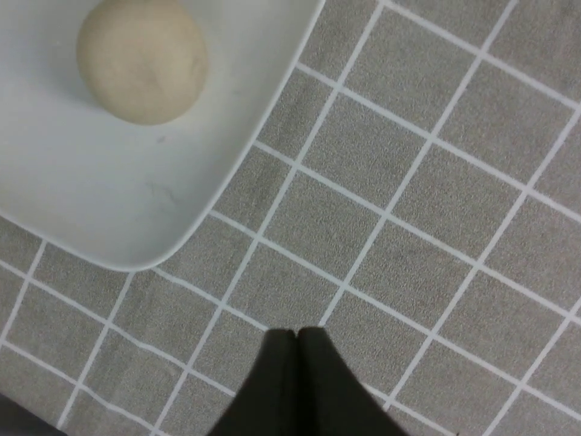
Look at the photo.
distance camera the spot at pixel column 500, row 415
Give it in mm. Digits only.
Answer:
270
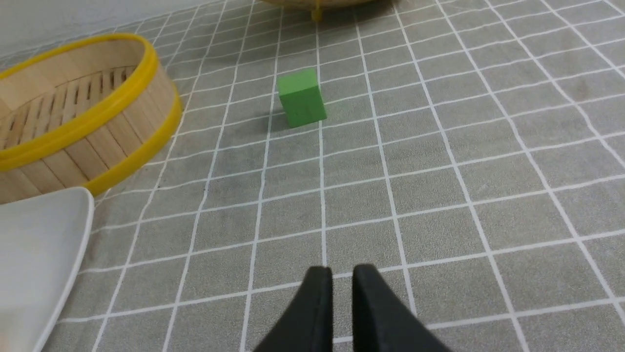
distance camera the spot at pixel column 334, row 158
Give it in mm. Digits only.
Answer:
350
